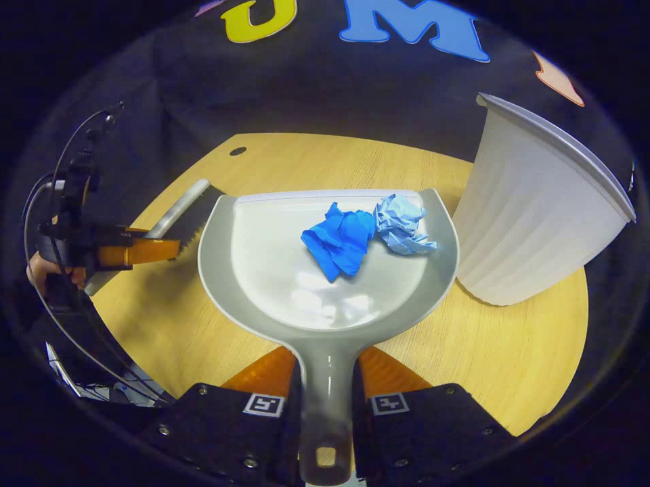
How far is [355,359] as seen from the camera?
0.111 meters

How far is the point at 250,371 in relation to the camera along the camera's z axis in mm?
92

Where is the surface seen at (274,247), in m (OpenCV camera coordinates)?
(-0.044, 0.004, 0.184)

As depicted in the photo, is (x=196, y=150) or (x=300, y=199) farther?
(x=196, y=150)

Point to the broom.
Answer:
[181,216]

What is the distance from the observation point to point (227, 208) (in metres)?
0.187

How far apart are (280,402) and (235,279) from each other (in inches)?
4.81

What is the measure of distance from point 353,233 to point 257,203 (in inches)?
3.85

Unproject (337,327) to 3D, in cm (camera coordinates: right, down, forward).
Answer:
(0.9, 7.0, 14.7)

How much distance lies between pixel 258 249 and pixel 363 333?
11.7cm

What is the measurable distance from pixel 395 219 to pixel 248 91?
0.706 metres

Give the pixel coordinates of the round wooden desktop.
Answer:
(502, 352)

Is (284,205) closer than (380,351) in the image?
No

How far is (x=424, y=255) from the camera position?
0.168 metres

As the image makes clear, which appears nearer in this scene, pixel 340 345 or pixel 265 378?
pixel 265 378

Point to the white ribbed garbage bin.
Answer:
(529, 216)

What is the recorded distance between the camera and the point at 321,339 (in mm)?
133

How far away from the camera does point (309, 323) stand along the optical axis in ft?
0.493

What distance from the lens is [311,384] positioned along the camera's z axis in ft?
0.313

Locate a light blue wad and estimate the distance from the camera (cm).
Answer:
(401, 224), 17.3 cm

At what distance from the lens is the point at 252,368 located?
0.095 m

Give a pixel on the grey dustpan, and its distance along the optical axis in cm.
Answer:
(273, 270), 17.4 cm
